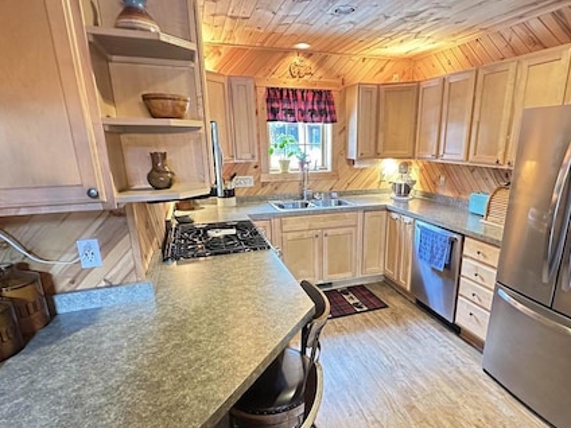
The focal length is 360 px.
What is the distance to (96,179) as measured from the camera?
1219 millimetres

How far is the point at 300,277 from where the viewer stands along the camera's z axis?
3673 mm

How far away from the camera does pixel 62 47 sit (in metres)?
1.14

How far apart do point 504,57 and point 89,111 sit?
3315 millimetres

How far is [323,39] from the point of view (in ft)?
11.7

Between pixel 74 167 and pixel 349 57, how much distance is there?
11.9ft

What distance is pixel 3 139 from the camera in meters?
1.14

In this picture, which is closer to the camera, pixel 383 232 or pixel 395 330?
pixel 395 330

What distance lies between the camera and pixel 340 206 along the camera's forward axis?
145 inches

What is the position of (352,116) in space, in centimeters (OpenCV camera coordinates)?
(77, -107, 401)

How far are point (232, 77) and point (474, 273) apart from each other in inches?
112

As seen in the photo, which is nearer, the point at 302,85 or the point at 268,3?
the point at 268,3

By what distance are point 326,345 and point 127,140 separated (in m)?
2.08

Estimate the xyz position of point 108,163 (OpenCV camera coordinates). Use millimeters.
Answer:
(-560, -155, 1237)

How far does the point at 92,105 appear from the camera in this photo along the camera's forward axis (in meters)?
1.20

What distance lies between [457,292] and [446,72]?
7.81 ft

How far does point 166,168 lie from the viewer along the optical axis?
1.56 m

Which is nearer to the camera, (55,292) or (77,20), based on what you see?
(77,20)

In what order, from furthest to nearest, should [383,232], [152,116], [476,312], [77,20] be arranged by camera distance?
1. [383,232]
2. [476,312]
3. [152,116]
4. [77,20]

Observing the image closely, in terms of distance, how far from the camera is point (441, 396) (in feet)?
7.08

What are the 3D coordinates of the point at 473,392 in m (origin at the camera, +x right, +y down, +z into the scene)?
(1.25, 1.18, 2.17)

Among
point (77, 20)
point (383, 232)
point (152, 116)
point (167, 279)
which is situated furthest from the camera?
point (383, 232)

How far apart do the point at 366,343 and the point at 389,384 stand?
0.51 m
